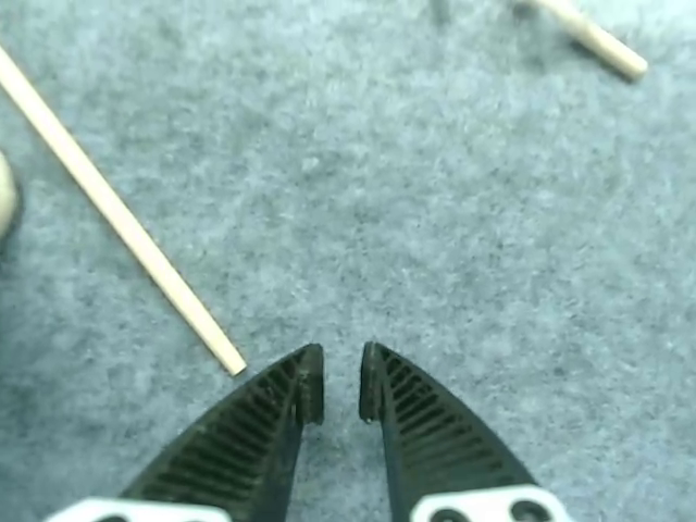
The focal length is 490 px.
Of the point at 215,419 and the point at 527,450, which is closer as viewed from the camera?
the point at 215,419

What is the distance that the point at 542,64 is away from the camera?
142mm

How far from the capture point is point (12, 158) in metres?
0.128

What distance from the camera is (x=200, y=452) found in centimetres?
8.7

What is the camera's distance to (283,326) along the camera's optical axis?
5.19 inches

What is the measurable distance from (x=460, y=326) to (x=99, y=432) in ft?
0.324

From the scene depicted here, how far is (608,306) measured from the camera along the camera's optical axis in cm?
14.0

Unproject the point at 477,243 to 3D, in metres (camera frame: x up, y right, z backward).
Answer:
(0.005, 0.033, -0.138)

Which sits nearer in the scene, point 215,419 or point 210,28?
point 215,419

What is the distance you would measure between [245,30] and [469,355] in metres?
0.108

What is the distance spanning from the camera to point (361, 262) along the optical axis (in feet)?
0.441

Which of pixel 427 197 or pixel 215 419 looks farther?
pixel 427 197

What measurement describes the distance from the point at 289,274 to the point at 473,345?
0.178 ft

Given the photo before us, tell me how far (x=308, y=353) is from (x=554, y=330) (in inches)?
2.75

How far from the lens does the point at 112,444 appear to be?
127 mm

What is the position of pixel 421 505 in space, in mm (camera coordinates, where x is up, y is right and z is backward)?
(-37, 9, -75)

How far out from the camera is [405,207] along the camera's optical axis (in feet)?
0.447

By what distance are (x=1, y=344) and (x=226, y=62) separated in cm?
9.4

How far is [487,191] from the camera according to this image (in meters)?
0.138

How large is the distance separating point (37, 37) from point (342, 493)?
0.146m

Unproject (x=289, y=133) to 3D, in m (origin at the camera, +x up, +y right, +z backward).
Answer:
(0.035, -0.019, -0.134)
